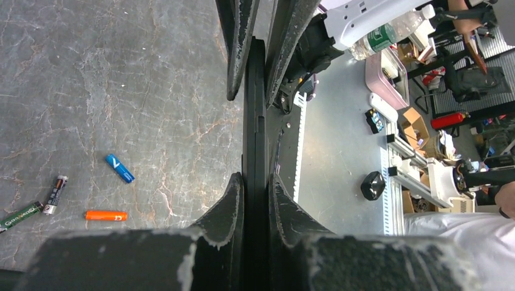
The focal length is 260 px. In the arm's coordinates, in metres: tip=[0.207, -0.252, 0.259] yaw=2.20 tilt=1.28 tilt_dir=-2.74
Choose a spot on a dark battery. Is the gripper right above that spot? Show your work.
Dark battery: at (50, 206)
Where the gripper would land: (144, 210)
Gap right in the image: about -0.098 m
Gap up in the image: about -0.002 m
Image right, in the arm's axes = (cos(yaw), sin(yaw)) = (cos(2.20), sin(2.20)) = (-0.589, 0.808)
Image up, in the arm's axes = (-sin(yaw), cos(yaw)) = (-0.808, -0.589)
Move = gap right * image right + gap up * image up = -0.098 * (-0.589, 0.808) + (-0.002) * (-0.808, -0.589) = (0.059, -0.078) m
Target = tip + move = (0.207, -0.252) + (0.059, -0.078) = (0.266, -0.330) m
Length of the move = sqrt(0.059^2 + (-0.078)^2) = 0.098 m
Lined up (within 0.02 m)? 0.098 >= 0.02, so no
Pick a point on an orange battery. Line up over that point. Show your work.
Orange battery: at (93, 214)
Where the gripper would land: (144, 210)
Gap right in the image: about -0.057 m
Gap up in the image: about -0.009 m
Image right, in the arm's axes = (cos(yaw), sin(yaw)) = (cos(2.20), sin(2.20)) = (-0.589, 0.808)
Image up, in the arm's axes = (-sin(yaw), cos(yaw)) = (-0.808, -0.589)
Move = gap right * image right + gap up * image up = -0.057 * (-0.589, 0.808) + (-0.009) * (-0.808, -0.589) = (0.041, -0.041) m
Target = tip + move = (0.207, -0.252) + (0.041, -0.041) = (0.248, -0.293) m
Length of the move = sqrt(0.041^2 + (-0.041)^2) = 0.058 m
Lined up to begin with (within 0.02 m)? 0.058 >= 0.02, so no
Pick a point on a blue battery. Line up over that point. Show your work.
Blue battery: at (112, 160)
Where the gripper would land: (144, 210)
Gap right in the image: about -0.049 m
Gap up in the image: about 0.057 m
Image right, in the arm's axes = (cos(yaw), sin(yaw)) = (cos(2.20), sin(2.20)) = (-0.589, 0.808)
Image up, in the arm's axes = (-sin(yaw), cos(yaw)) = (-0.808, -0.589)
Move = gap right * image right + gap up * image up = -0.049 * (-0.589, 0.808) + 0.057 * (-0.808, -0.589) = (-0.017, -0.073) m
Target = tip + move = (0.207, -0.252) + (-0.017, -0.073) = (0.190, -0.325) m
Length of the move = sqrt((-0.017)^2 + (-0.073)^2) = 0.075 m
Lined up to begin with (within 0.02 m)? 0.075 >= 0.02, so no
